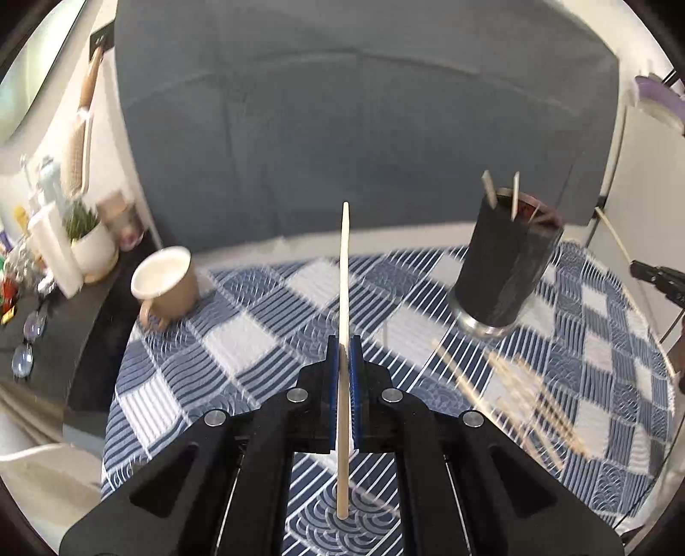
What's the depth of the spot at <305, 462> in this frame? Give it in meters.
0.199 meters.
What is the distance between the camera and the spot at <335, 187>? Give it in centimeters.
41.8 centimeters.
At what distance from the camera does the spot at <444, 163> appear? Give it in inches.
16.2 inches.
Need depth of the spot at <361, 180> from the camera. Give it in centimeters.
41.6 centimeters.
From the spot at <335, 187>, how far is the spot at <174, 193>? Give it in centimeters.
27.6 centimeters.
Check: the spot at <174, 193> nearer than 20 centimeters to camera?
Nope.
